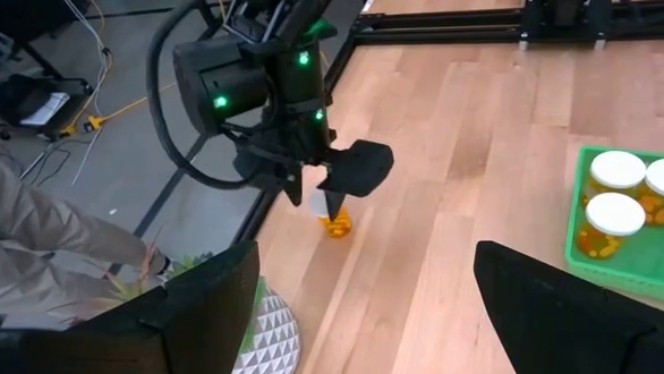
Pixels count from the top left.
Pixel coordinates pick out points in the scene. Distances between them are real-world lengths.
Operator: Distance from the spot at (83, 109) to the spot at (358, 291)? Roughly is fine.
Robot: About 3.2 m.
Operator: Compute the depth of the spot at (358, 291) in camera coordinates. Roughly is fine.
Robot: About 0.4 m.
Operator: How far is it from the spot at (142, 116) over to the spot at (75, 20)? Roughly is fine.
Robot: About 2.3 m.
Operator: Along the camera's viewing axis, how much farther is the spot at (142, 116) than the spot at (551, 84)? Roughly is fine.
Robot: About 2.0 m.
